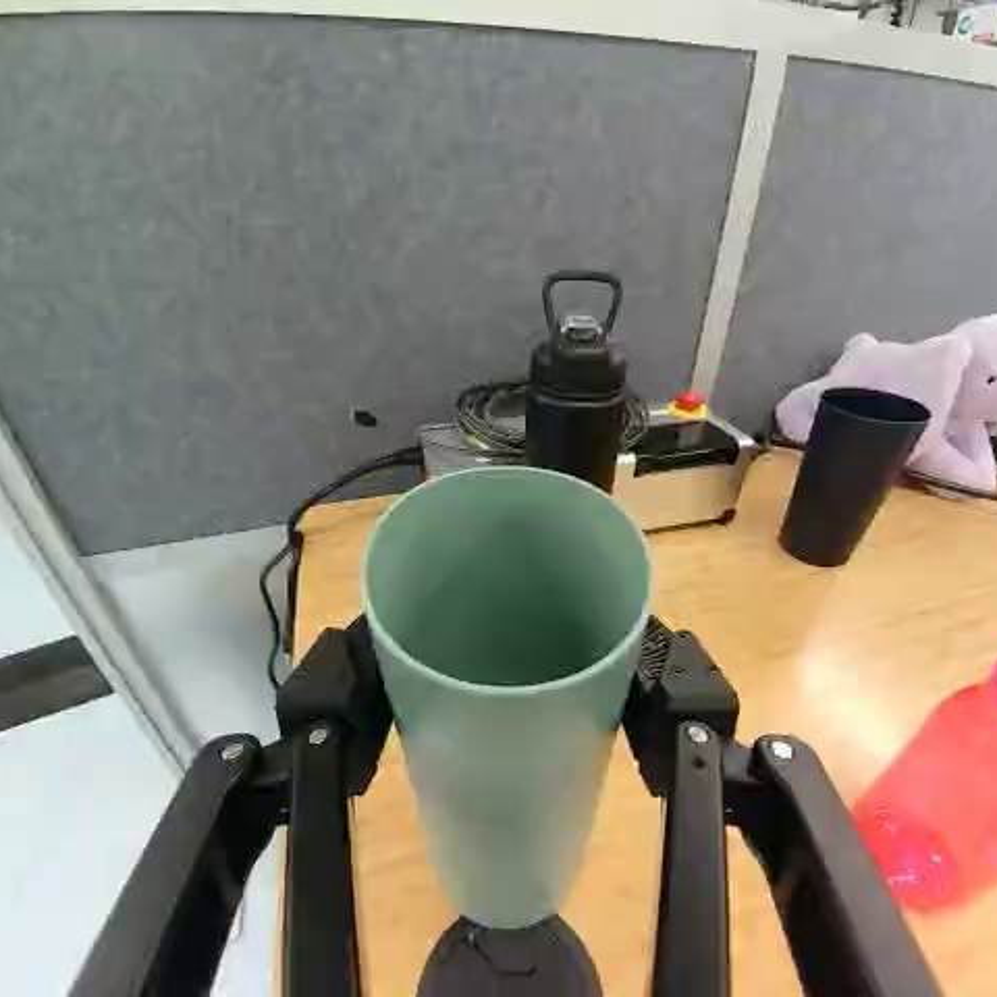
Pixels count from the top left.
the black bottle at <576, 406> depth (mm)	343
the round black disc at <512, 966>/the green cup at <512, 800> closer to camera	green cup
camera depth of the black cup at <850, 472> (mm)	456
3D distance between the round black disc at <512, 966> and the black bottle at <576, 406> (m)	0.324
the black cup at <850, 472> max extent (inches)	7.0
